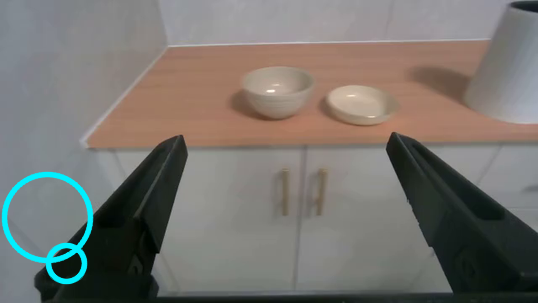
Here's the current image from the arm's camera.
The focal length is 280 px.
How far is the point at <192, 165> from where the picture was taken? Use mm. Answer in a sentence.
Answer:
The point at <192, 165> sits about 526mm away.
